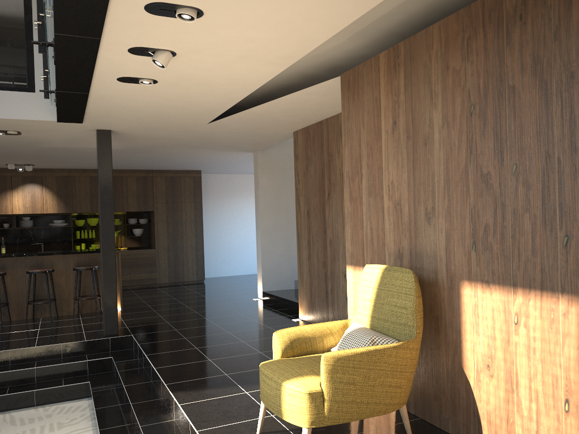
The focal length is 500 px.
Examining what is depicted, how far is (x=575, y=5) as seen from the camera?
7.92ft

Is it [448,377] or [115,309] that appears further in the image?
[115,309]

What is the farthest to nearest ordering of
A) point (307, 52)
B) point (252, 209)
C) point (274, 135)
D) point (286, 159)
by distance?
point (252, 209) > point (286, 159) > point (274, 135) > point (307, 52)

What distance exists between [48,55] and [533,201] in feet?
12.6

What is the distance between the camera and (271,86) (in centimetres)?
591

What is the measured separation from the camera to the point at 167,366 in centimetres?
504

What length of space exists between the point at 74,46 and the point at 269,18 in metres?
1.38

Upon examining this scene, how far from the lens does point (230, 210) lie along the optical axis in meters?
13.3

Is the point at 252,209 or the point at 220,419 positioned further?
the point at 252,209

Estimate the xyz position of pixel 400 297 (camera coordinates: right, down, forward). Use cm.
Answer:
(72, 52, 326)

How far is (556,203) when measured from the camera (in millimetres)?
2530

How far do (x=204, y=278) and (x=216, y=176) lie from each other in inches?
109

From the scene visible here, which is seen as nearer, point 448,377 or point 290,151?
point 448,377

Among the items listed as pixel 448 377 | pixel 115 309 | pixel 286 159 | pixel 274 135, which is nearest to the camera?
pixel 448 377

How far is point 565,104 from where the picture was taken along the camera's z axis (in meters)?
2.47

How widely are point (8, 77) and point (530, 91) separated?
86.7 feet

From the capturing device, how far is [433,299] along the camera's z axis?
338 centimetres

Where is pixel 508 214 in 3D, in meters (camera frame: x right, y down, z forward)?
(1.22, -0.02, 2.80)

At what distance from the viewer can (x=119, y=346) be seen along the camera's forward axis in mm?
6452

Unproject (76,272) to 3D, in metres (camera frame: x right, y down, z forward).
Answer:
(-3.36, 0.88, 7.90)

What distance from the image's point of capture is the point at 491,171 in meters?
2.90

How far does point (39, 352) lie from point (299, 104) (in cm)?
429

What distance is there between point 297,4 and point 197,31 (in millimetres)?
756
